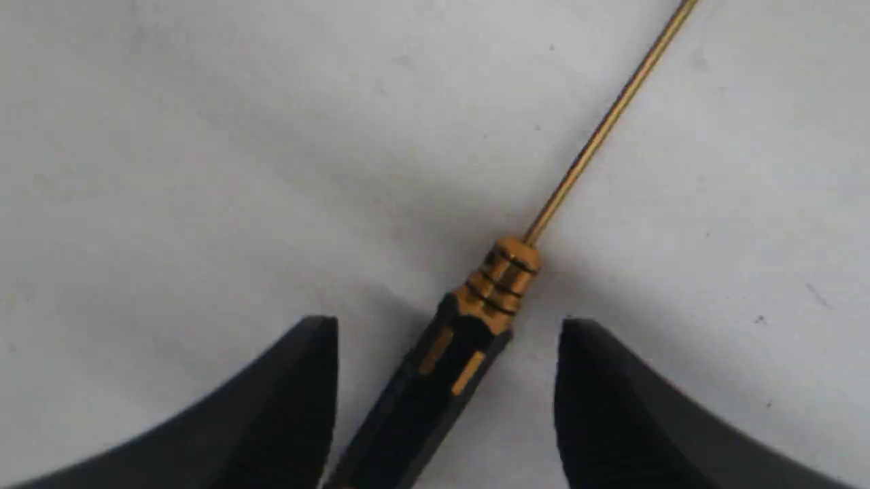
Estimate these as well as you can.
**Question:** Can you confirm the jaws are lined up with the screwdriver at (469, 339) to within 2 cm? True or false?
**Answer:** True

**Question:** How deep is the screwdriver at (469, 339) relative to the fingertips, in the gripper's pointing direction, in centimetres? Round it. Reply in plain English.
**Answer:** Along the gripper's pointing direction, the screwdriver at (469, 339) lies ahead of the fingertips by 2 cm.

